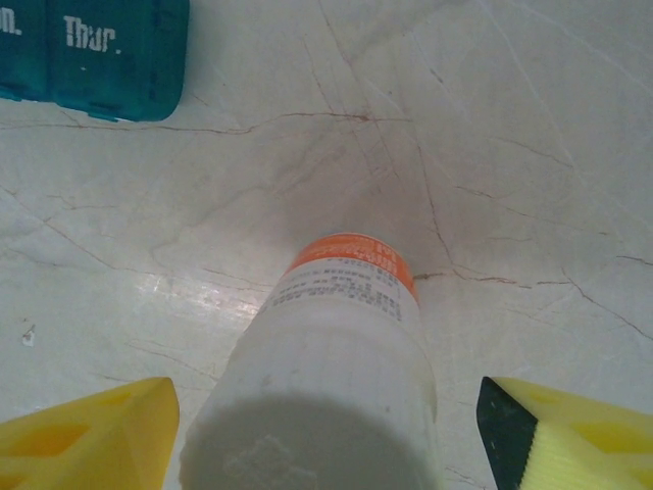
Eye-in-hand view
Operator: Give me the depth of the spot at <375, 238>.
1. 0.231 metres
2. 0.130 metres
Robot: 2
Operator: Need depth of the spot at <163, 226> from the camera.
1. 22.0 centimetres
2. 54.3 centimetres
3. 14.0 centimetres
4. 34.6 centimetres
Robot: 3
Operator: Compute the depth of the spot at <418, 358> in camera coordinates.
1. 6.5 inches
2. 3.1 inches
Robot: 2
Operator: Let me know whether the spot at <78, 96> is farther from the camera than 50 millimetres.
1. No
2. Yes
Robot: 2
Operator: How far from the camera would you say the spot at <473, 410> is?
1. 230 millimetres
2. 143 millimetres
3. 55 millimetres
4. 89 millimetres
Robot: 2
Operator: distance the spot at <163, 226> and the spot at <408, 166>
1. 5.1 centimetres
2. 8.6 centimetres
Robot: 2
